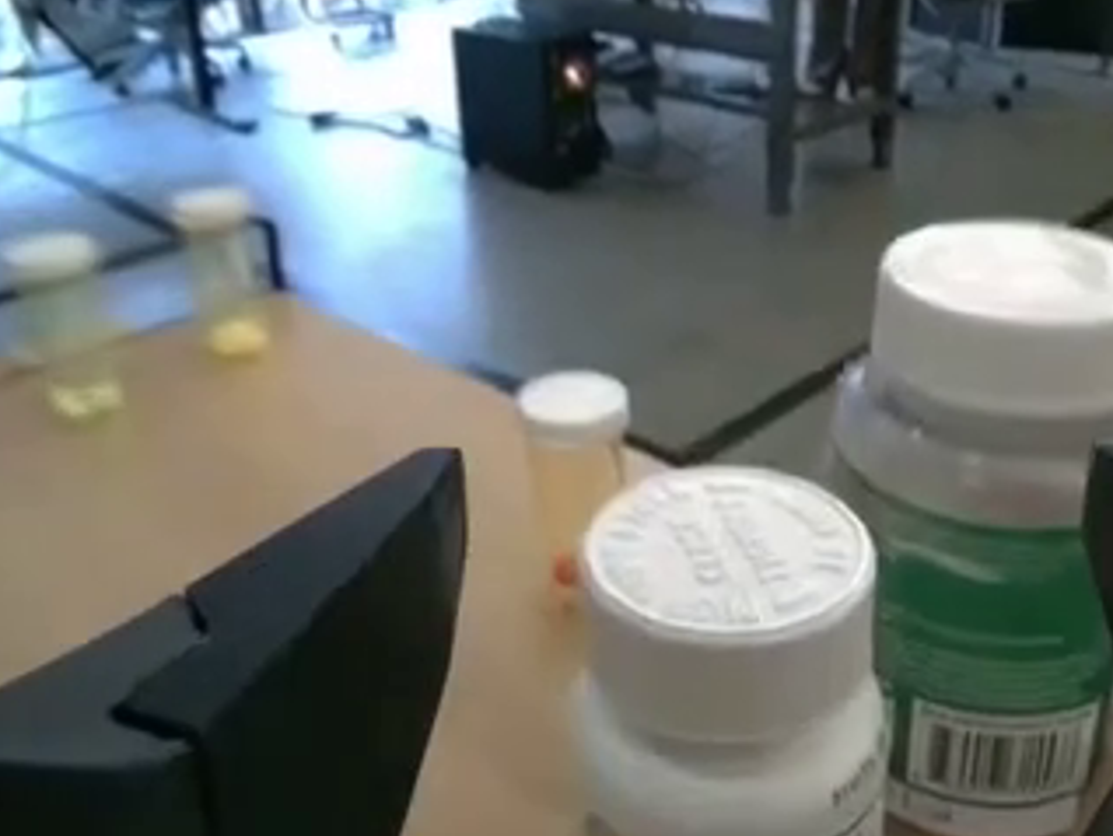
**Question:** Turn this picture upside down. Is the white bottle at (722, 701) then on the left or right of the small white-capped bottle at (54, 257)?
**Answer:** Left

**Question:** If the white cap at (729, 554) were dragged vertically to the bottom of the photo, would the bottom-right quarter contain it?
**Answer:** Yes

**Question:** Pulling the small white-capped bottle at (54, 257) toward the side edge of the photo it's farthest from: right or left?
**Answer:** Right

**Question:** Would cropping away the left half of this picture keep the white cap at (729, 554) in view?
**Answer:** Yes

